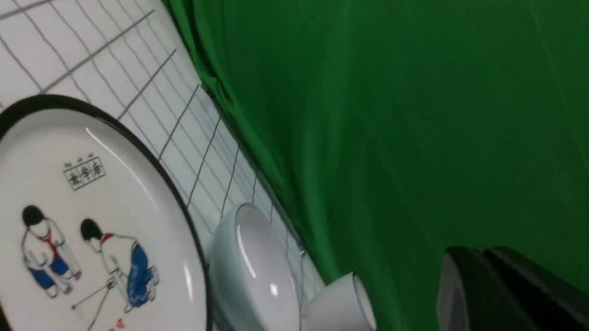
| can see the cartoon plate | Yes. |
